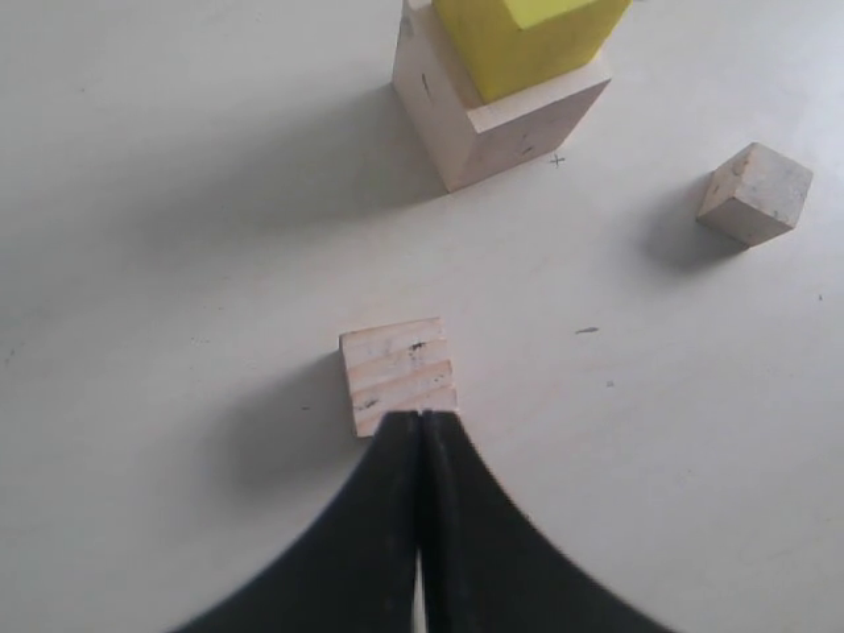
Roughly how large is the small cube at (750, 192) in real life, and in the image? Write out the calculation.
True size ~ 5.4 cm
Edge pixels: (713, 174), (798, 217)
Size in the image = sqrt((798 - 713)**2 + (217 - 174)**2) = 95 px
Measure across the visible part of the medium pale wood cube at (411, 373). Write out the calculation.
True size ~ 4.9 cm
Edge pixels: (349, 386), (451, 366)
Size in the image = sqrt((451 - 349)**2 + (386 - 366)**2) = 104 px
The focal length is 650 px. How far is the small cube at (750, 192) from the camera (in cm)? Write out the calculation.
Depth = focal length * true size / size in the image = 650 * 5.4 / 95 = 36.9 cm
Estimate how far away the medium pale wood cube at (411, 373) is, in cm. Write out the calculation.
Depth = focal length * true size / size in the image = 650 * 4.9 / 104 = 30.6 cm
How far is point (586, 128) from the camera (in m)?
0.404
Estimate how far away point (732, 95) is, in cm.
42.3
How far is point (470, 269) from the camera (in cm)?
37.2
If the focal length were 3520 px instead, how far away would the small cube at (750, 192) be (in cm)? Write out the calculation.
Depth = focal length * true size / size in the image = 3520 * 5.4 / 95 = 200.1 cm
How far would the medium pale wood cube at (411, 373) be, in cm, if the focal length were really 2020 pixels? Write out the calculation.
Depth = focal length * true size / size in the image = 2020 * 4.9 / 104 = 95.2 cm
